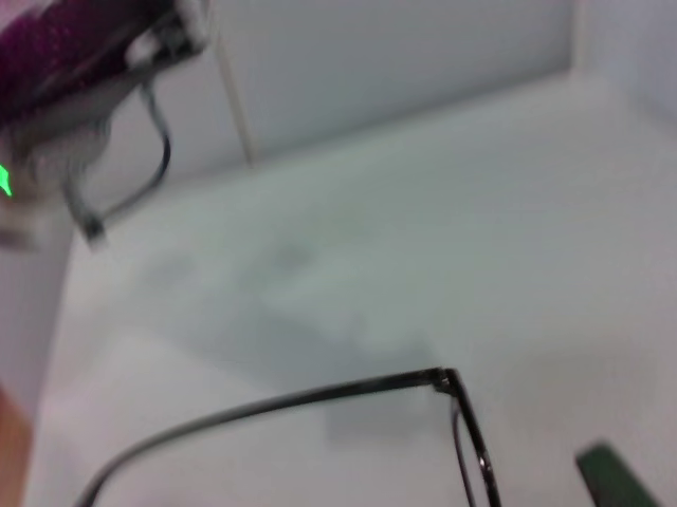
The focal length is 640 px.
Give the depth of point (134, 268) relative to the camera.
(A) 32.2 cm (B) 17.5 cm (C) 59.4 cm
(C)
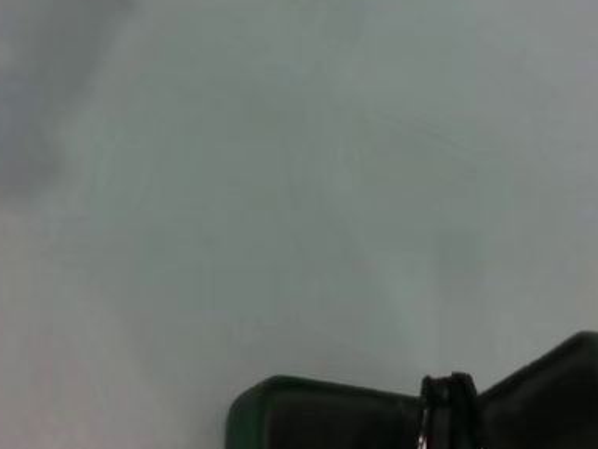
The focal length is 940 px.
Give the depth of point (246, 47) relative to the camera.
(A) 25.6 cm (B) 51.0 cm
(A)
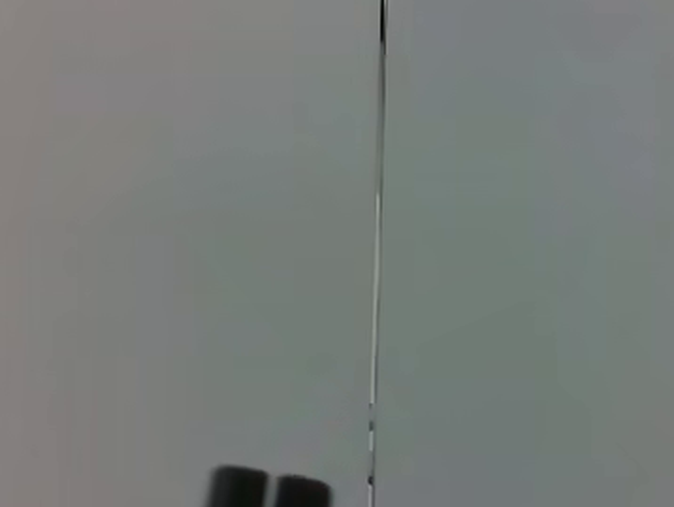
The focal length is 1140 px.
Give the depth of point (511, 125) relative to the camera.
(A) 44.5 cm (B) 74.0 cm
(B)
